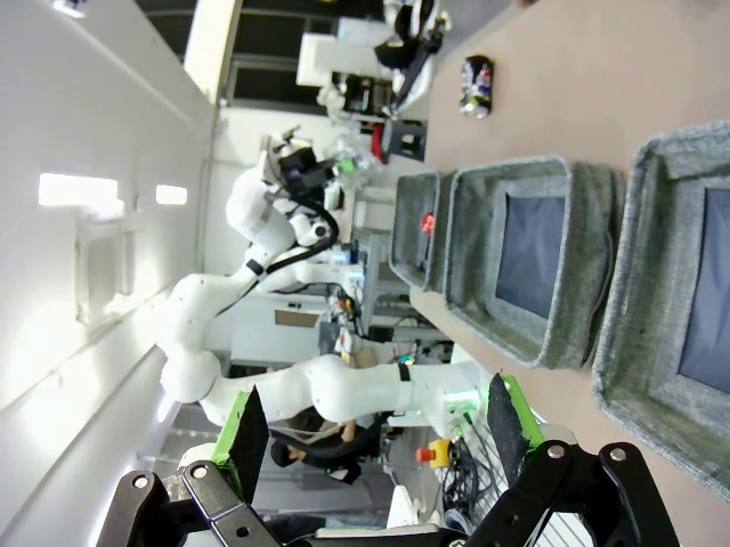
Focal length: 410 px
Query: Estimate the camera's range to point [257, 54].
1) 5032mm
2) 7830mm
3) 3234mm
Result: 1
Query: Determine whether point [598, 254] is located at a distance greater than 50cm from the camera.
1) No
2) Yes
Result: 1
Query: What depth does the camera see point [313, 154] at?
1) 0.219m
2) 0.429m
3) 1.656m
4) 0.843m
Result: 4
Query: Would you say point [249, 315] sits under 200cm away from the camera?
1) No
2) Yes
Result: 1
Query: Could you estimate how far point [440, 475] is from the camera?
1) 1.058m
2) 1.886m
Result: 1
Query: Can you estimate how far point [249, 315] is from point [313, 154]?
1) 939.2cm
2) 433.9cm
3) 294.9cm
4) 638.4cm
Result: 2
